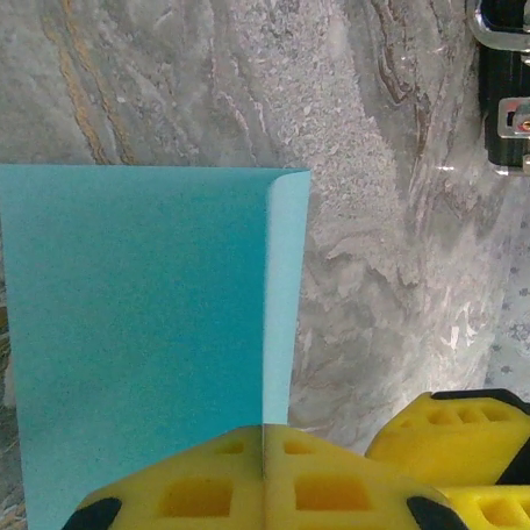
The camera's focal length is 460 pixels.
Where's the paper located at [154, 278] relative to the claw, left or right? left
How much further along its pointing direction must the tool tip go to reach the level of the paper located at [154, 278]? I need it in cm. 2.0
